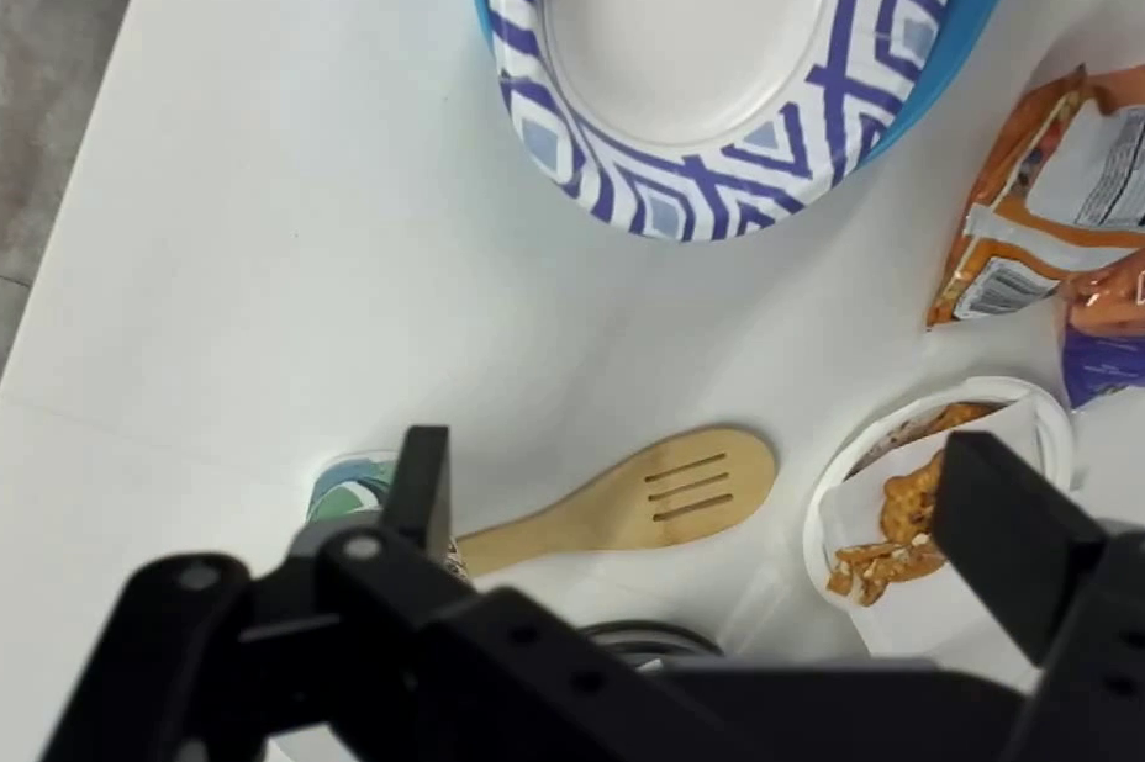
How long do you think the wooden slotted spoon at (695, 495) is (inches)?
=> 6.2in
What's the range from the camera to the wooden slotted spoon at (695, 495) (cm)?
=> 43.8cm
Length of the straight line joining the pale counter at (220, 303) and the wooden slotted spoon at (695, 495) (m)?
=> 0.235m
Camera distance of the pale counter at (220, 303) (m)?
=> 0.352m
